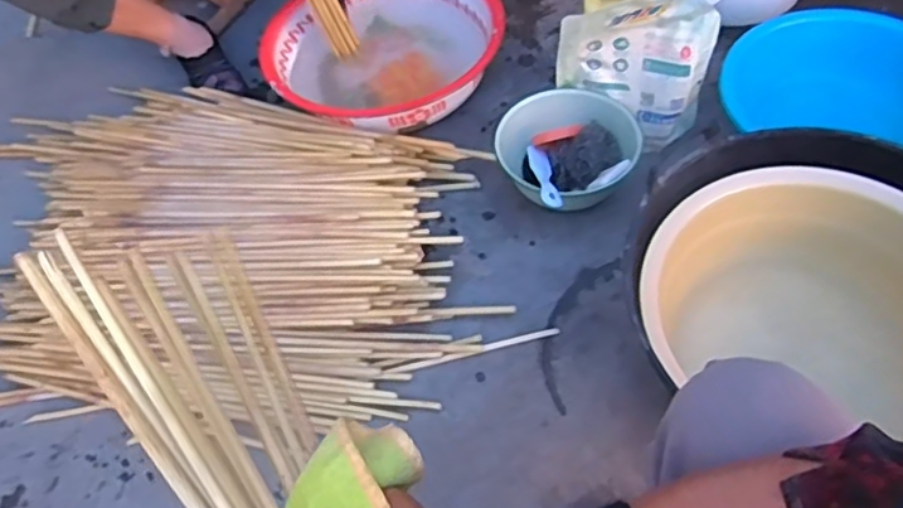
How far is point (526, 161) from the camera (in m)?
0.98
